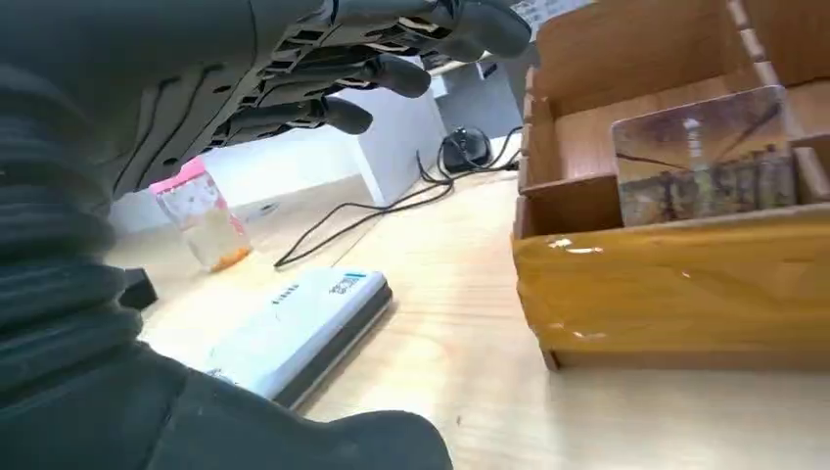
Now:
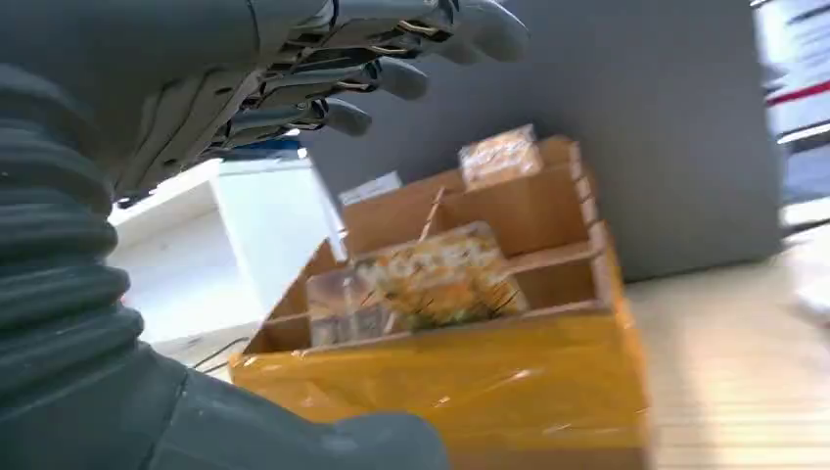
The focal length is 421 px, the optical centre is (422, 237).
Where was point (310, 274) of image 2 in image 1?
[535, 119]
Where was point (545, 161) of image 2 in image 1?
out of view
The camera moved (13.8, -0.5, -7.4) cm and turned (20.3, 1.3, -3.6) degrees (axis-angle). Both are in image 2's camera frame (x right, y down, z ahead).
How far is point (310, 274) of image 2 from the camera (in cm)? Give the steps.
In image 1: (535, 119)
Lens distortion: small
Corrected for the turn = (535, 119) rotated by (-20.3, -1.3, 3.6) degrees = (524, 278)
Disparity in x = 524 - 310 = 214 px
Pixels from centre = 524 - 422 = 102 px
Depth = (focal length * move right - pixels from centre * move ahead) / disparity = (421 * 13.8 - 102 * (-7.4)) / 214 = (5809.8 - (-754.8)) / 214 = 6564.6 / 214 = 30.7 cm
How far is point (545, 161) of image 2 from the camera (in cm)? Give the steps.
In image 1: out of view, so can't triangulate
Depth ~ 29.2 cm
